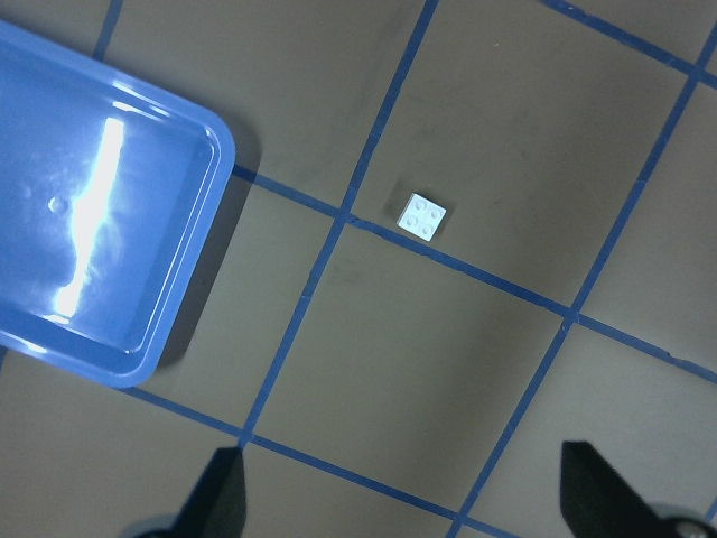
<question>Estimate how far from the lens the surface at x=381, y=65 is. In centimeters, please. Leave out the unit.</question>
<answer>44.8</answer>
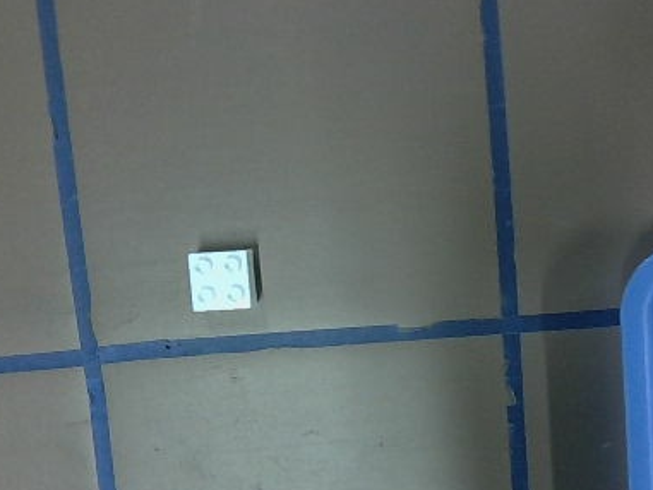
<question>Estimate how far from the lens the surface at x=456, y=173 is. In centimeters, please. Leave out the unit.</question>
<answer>44.2</answer>
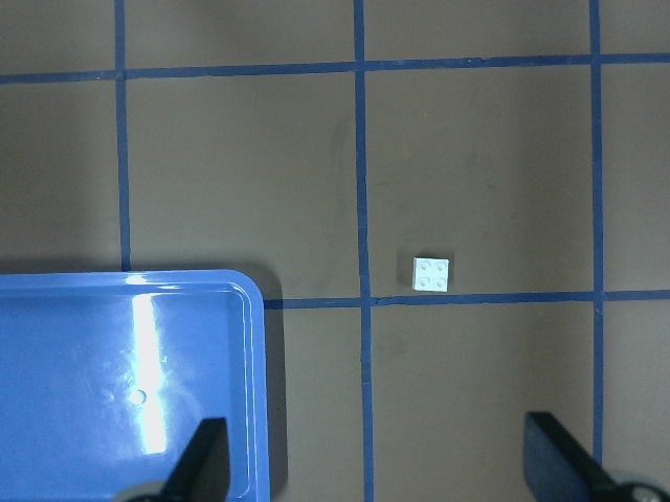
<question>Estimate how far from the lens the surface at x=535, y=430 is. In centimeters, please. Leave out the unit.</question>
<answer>13.6</answer>
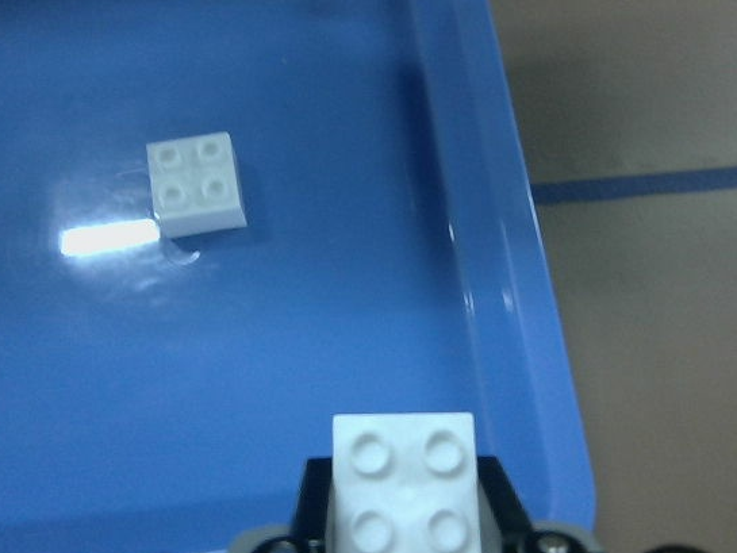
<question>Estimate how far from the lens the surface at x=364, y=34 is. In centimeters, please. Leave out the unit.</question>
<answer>28.2</answer>
